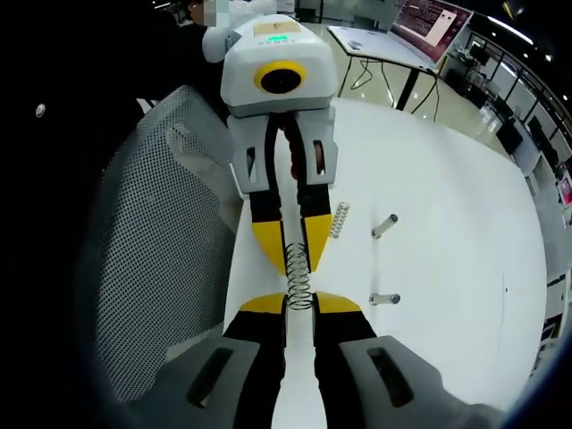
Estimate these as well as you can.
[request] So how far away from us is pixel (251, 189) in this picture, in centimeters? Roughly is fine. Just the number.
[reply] 14
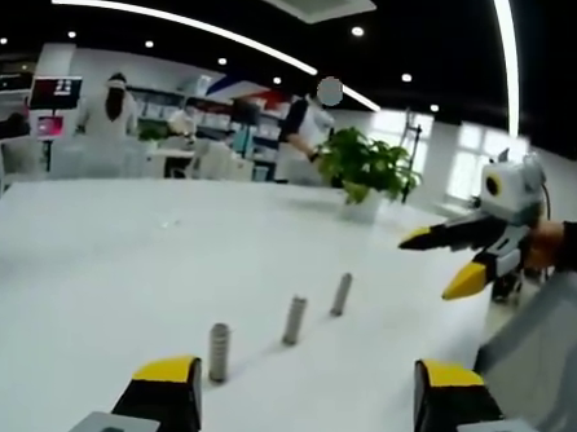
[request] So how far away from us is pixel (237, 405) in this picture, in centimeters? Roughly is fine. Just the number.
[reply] 17
